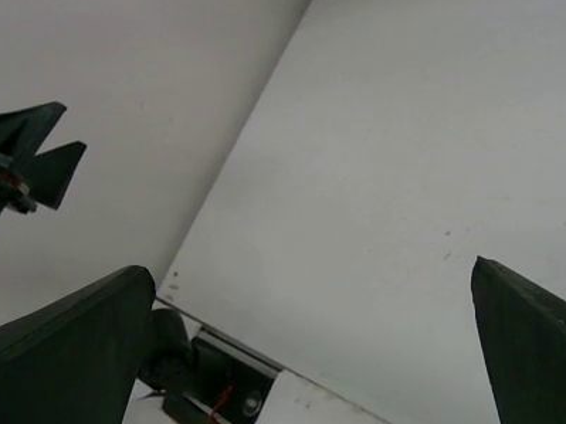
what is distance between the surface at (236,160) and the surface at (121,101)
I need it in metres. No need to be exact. 0.22 m
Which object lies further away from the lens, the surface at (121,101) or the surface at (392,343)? the surface at (121,101)
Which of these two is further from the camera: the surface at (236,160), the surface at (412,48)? the surface at (236,160)
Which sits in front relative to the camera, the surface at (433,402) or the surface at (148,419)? the surface at (433,402)
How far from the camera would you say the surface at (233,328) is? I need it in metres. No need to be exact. 0.79 m
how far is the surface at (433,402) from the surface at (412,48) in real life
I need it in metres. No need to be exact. 0.51 m
